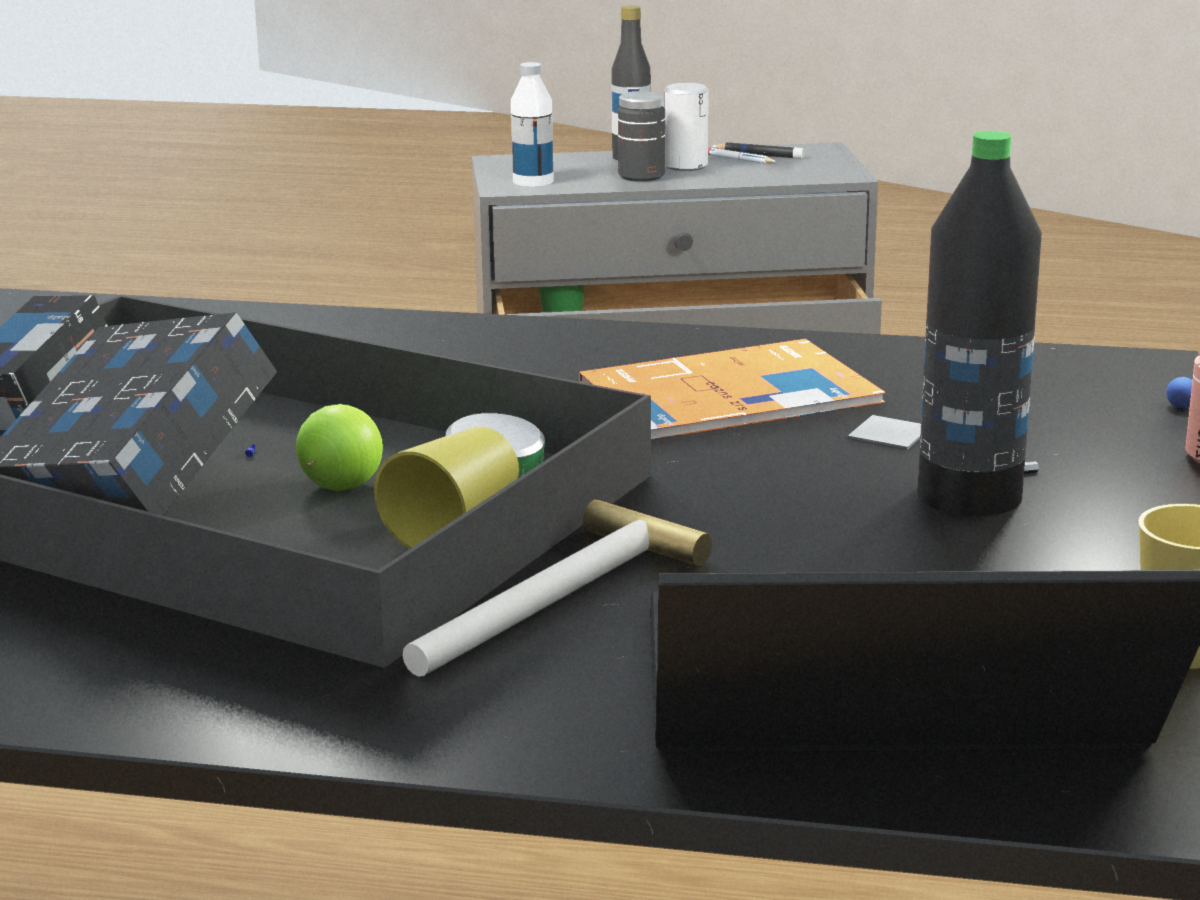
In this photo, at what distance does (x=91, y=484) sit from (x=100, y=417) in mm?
61

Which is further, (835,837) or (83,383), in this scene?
(83,383)

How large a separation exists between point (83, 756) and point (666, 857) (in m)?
1.285

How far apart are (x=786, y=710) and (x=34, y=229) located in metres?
4.242

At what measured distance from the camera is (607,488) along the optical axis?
1.710 metres

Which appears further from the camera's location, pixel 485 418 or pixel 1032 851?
pixel 485 418

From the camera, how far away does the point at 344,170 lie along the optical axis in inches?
224.27

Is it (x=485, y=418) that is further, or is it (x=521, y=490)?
(x=485, y=418)

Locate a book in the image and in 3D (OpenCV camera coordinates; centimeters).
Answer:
(739, 387), at (13.4, -6.0, 194.8)

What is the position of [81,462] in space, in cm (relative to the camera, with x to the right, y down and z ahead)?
(-40.0, 1.0, 157.0)

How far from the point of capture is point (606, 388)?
1766 millimetres

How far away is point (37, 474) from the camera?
5.291 ft

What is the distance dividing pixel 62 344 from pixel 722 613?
2.733 feet

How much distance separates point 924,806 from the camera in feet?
4.200

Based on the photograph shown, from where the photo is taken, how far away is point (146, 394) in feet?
5.286

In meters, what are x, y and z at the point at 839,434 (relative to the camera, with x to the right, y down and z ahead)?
(0.219, -0.014, 1.862)

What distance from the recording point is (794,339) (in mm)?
2107

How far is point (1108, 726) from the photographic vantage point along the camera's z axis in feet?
4.318

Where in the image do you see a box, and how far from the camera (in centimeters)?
(41,347), 177.4 centimeters
